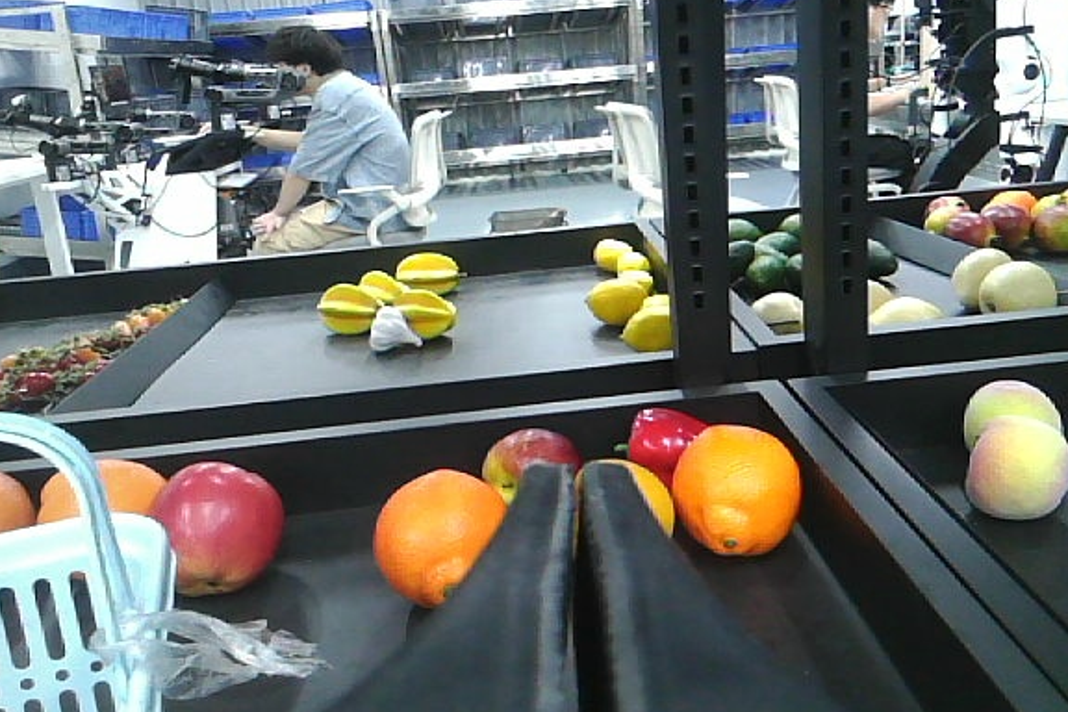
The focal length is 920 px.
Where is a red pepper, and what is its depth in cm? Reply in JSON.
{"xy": [662, 431], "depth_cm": 76.3}
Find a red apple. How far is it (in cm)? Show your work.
Position in the image: (1013, 223)
Opposite edges: (999, 203), (1022, 243)
Apparent span = sqrt((1022 - 999)^2 + (243 - 203)^2) = 46 px
Real span ≈ 7.2 cm
Depth = focal length * real span / apparent span = 920 * 7.2 / 46 = 144.0 cm
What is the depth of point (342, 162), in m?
3.293
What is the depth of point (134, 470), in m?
0.721
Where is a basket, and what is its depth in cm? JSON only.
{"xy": [62, 579], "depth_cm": 47.8}
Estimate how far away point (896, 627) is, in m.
0.552
